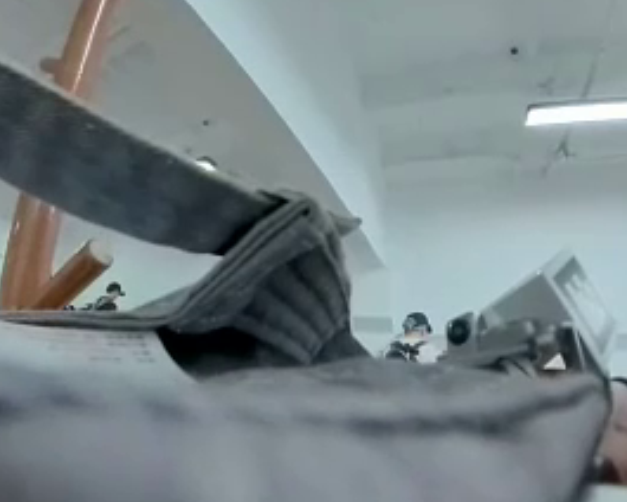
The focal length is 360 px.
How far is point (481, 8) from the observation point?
1962 mm

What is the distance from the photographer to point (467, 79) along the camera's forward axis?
8.148 feet

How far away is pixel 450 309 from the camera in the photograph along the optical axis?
3.153 metres

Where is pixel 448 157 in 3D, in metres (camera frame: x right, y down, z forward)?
(1.261, -0.831, 3.369)

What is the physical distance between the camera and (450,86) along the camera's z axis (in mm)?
2552

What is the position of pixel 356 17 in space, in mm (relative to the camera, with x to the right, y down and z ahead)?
(328, -1360, 1981)

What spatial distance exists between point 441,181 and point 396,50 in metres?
1.452

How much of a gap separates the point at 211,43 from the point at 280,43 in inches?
15.68

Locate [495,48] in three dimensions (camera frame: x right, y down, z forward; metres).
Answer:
(1.276, -1.279, 2.236)

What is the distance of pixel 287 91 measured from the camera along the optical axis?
1.266 metres

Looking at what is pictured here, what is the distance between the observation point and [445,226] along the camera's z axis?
330.7cm

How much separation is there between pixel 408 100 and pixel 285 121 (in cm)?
173.4

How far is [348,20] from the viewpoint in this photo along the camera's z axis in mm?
1990

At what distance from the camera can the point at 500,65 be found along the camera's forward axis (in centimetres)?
236.1

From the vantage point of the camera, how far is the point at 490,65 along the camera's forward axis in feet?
7.773

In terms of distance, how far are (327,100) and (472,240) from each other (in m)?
2.106
